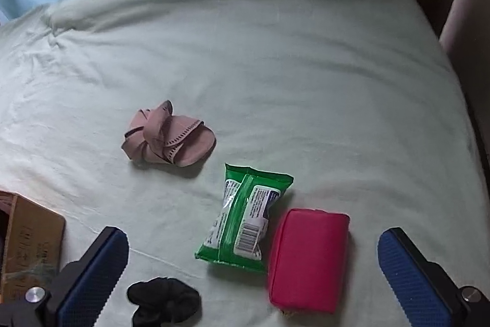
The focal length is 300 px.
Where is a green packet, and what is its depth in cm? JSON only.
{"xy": [251, 192], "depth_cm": 29.7}
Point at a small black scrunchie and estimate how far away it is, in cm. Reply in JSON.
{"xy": [161, 298], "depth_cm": 25.6}
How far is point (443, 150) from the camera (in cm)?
31.3
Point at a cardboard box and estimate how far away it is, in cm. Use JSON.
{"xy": [35, 229], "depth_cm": 28.1}
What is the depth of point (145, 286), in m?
0.259
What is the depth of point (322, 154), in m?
0.339
